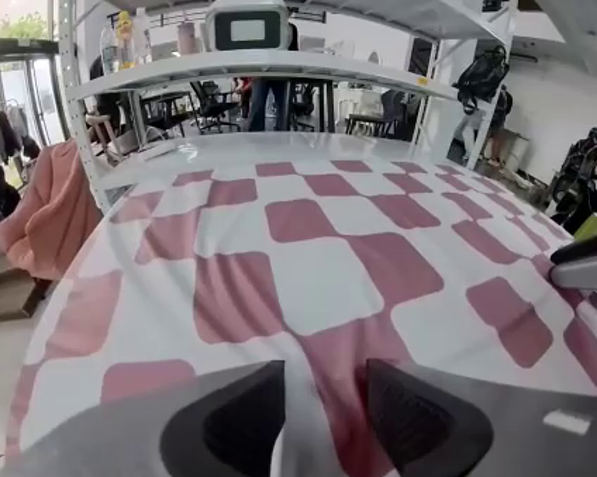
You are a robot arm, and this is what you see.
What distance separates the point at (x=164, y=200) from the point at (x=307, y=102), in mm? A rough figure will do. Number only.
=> 3711
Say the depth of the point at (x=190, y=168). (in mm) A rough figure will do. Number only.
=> 780
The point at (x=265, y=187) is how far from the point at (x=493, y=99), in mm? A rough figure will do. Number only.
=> 1487
